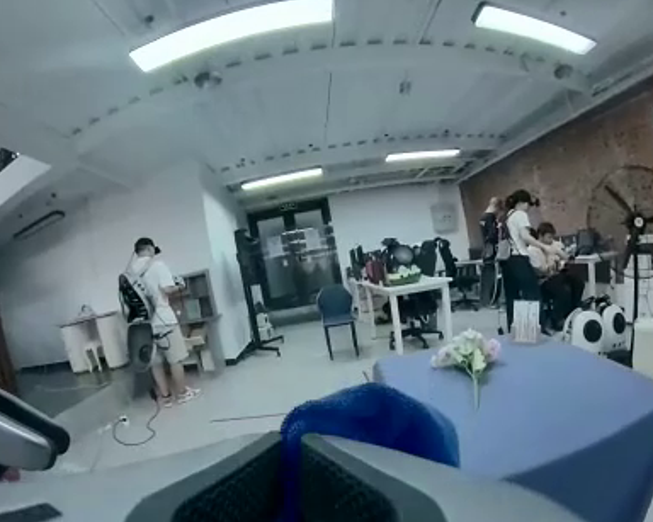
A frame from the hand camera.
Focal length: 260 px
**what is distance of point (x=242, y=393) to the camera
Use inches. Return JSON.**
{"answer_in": 83.5}

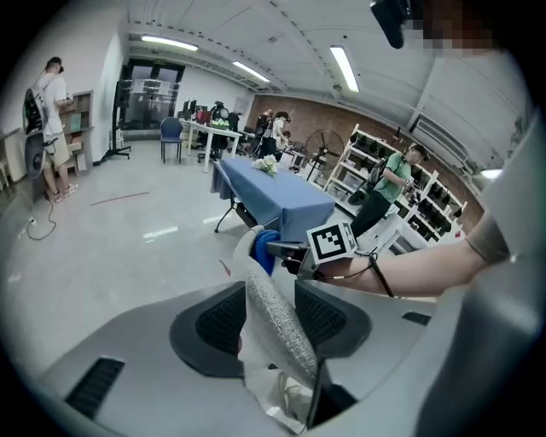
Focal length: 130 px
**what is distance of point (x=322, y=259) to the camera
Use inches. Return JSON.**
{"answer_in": 8.5}

